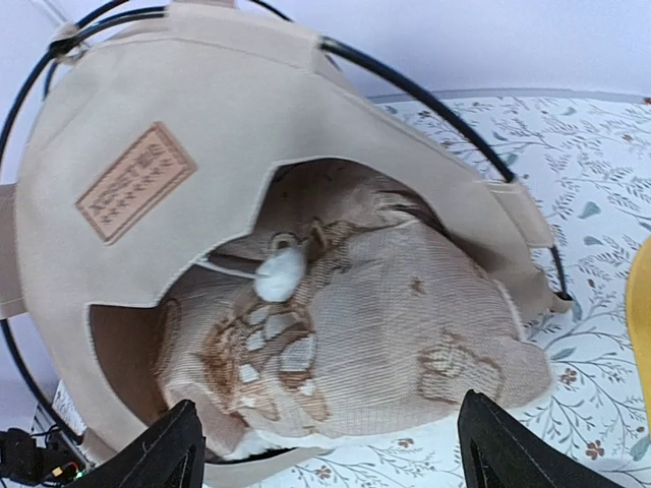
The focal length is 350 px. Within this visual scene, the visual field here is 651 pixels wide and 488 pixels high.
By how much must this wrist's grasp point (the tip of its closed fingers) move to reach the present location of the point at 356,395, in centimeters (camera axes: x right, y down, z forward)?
(1.5, 3.3, 8.6)

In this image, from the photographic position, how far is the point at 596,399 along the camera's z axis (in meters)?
0.22

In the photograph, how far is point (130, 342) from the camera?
0.734 feet

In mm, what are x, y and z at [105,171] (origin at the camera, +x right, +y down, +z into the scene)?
(-110, -35, 145)

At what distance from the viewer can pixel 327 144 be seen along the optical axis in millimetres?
159

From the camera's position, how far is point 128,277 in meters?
0.16

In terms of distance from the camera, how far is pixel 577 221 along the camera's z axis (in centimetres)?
31.0

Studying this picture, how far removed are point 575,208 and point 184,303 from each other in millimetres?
408

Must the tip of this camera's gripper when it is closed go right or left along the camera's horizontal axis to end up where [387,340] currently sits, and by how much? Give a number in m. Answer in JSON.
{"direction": "right", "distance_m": 0.031}

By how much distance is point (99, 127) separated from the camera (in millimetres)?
139

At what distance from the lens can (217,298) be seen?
270 millimetres

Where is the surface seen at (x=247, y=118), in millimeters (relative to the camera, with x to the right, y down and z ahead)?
(-36, -55, 146)

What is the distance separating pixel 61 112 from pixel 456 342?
24.0cm

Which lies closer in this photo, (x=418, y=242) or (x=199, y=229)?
(x=199, y=229)

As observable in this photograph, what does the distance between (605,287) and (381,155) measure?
0.28 metres

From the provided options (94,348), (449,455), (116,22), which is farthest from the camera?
(449,455)

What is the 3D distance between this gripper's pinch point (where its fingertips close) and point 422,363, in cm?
9.1

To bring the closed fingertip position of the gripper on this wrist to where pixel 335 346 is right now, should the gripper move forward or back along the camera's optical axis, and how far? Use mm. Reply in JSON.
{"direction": "forward", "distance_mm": 102}

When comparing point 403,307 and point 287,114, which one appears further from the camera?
point 403,307

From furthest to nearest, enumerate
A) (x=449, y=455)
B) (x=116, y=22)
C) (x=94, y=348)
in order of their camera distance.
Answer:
(x=449, y=455)
(x=94, y=348)
(x=116, y=22)

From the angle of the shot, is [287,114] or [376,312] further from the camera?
[376,312]

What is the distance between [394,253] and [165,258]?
0.13 m

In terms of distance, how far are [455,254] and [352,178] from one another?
0.11 m

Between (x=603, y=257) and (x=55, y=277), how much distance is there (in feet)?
1.49

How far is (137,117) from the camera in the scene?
14.0 centimetres

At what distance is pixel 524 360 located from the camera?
0.16m

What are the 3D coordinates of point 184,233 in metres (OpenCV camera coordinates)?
(-0.071, -0.004, 0.163)
